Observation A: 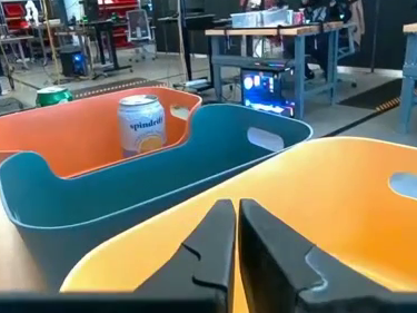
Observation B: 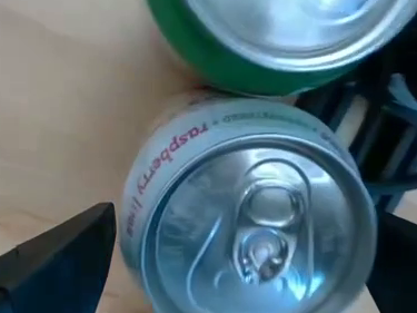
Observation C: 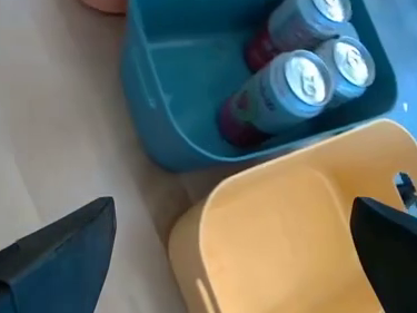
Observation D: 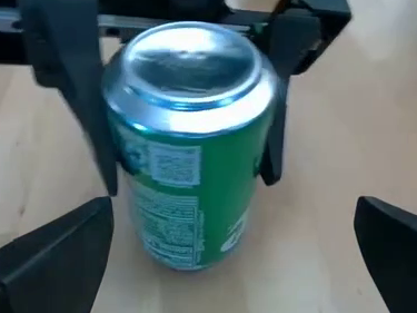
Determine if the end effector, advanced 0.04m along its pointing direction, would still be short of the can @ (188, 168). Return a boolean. false
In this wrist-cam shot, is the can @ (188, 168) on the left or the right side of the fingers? left
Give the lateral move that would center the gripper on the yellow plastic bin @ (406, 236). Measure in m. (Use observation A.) 0.143 right
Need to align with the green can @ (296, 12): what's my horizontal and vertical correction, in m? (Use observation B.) 0.008 right, 0.057 up
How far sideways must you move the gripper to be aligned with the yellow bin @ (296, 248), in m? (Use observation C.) 0.095 right
